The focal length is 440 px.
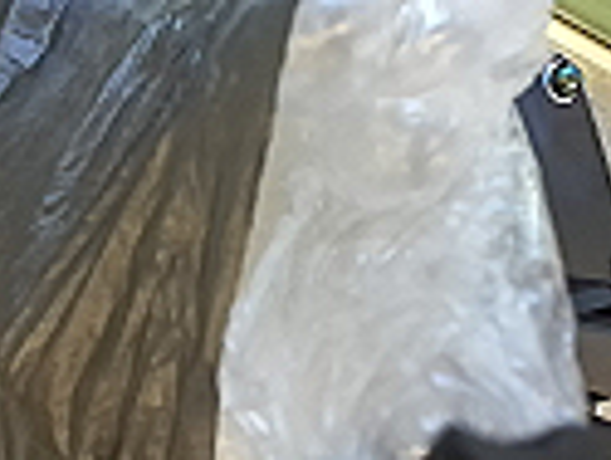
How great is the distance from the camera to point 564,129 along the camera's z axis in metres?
0.57

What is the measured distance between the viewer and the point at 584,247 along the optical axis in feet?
1.83

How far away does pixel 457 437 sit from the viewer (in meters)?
0.07

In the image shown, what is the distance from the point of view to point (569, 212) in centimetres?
55.4

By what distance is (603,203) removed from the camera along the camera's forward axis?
566mm

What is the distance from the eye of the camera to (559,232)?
0.55m

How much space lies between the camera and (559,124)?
1.867 feet

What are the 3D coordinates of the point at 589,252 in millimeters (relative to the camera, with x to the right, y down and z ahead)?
(358, 28, 558)

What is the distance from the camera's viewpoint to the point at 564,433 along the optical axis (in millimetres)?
67

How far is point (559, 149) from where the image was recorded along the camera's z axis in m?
0.57
